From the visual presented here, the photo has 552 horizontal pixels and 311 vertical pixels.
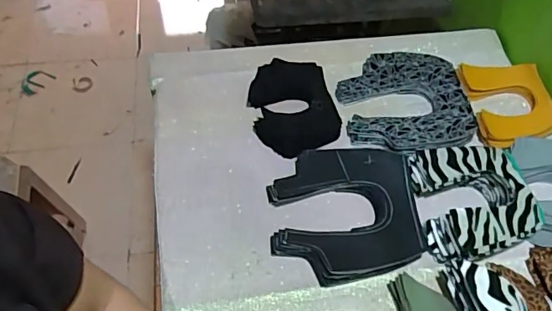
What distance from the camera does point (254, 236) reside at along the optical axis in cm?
63.0

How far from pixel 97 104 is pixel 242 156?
1.12 metres

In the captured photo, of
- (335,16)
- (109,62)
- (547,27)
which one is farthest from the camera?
(109,62)

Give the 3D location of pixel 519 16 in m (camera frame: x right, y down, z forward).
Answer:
(0.403, -0.230, 0.805)

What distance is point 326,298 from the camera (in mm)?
594

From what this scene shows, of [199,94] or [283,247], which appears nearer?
[283,247]

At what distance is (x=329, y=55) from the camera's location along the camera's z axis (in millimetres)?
802

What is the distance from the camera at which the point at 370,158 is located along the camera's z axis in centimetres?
67.4

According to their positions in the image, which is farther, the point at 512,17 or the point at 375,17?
the point at 375,17

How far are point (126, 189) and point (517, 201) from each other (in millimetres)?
1159

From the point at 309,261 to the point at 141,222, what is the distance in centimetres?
86.2

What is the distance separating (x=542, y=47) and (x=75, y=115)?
138.7 cm

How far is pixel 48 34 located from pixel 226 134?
1.36m

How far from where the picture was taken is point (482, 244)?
58.7cm

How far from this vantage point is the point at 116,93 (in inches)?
66.34

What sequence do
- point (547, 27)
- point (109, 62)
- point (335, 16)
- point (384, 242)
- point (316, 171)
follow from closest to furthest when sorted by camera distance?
point (384, 242) → point (316, 171) → point (547, 27) → point (335, 16) → point (109, 62)

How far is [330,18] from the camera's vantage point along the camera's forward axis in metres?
0.92

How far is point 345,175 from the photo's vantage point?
2.199 feet

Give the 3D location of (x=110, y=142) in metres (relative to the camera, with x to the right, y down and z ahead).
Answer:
(-0.541, -0.042, 1.594)

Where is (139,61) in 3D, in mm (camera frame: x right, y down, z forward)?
(-490, -337, 1742)

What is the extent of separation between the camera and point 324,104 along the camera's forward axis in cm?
72.9

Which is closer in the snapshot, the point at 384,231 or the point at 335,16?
the point at 384,231

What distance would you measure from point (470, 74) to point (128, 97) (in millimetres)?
1215
